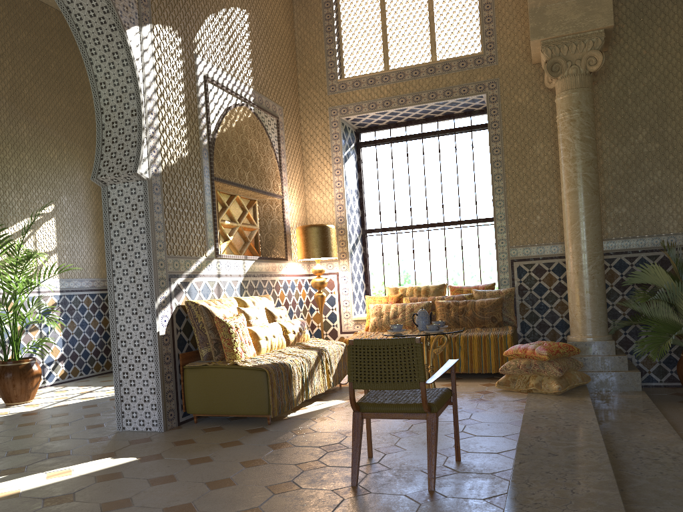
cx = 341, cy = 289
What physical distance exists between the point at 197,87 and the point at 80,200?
235 inches

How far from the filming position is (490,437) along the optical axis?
6071 millimetres

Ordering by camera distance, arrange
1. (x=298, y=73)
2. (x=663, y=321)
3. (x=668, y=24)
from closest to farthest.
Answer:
(x=663, y=321) < (x=668, y=24) < (x=298, y=73)

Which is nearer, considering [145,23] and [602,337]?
[145,23]

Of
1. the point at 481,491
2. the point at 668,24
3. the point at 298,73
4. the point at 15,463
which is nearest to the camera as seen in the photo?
the point at 481,491

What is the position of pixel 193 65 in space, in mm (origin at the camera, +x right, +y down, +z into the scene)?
(-2096, -3165, 8341)

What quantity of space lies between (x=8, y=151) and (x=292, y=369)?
7754 mm

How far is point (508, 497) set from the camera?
4.40 m

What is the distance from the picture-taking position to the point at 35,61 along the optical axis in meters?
12.1

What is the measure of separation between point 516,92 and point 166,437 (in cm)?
818

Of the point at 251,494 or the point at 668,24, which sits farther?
the point at 668,24

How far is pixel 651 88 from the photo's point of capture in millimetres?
9794

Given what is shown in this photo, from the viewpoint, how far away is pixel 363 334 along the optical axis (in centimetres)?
1063

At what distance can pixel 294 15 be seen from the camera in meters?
11.9

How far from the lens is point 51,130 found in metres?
12.4

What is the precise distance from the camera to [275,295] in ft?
34.1

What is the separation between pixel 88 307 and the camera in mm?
13056

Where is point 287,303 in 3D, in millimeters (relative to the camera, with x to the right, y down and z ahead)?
(-988, 258, 10866)

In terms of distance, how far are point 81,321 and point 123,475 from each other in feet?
26.8

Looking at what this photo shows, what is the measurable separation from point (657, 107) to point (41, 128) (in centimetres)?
1163

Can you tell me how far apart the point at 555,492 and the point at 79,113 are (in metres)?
12.7

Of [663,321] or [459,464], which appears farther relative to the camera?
[663,321]

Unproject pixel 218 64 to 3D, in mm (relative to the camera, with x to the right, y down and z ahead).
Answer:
(-1876, -3426, 9001)
